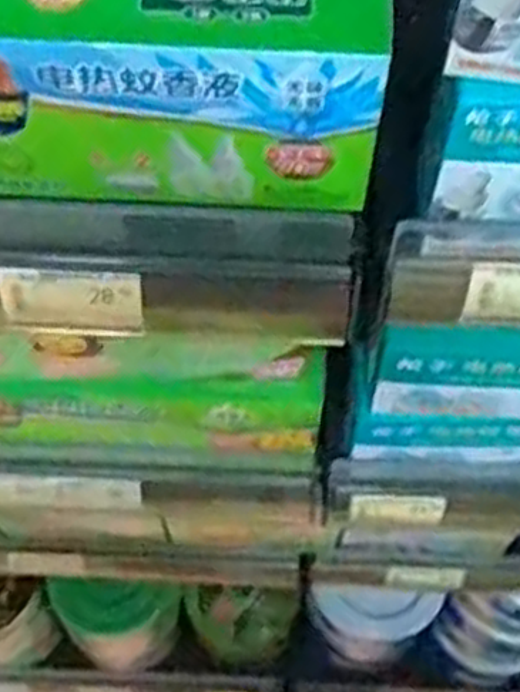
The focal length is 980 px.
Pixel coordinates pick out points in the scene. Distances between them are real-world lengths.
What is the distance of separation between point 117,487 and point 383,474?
0.18 meters

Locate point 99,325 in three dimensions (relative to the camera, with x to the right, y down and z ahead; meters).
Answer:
(-0.077, -0.010, 0.468)

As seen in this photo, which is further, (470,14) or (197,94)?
(197,94)

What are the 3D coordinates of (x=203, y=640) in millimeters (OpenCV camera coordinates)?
(-65, 334, 1114)

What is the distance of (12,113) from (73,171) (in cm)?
4.1

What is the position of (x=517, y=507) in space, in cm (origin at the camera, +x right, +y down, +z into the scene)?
(19.3, 12.1, 73.2)

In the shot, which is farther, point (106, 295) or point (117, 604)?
point (117, 604)

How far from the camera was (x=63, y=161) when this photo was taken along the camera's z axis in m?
0.42

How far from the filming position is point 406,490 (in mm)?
678

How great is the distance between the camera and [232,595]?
1095 mm

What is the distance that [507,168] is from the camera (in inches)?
15.13

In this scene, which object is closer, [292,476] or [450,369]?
[450,369]

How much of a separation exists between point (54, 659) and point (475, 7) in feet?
3.38

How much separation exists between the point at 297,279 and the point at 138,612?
653mm

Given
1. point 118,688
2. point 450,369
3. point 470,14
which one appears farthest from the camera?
point 118,688

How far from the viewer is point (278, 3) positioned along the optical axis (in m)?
0.37

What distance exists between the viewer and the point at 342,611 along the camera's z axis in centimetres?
101.1

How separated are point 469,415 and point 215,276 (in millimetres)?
228

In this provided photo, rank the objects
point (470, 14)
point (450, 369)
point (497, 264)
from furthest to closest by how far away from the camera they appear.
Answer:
point (450, 369) > point (497, 264) > point (470, 14)

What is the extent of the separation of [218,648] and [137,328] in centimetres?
74.1

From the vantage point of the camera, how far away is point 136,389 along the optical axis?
0.58m

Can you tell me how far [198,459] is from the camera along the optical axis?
0.65 meters

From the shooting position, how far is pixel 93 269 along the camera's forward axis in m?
0.44
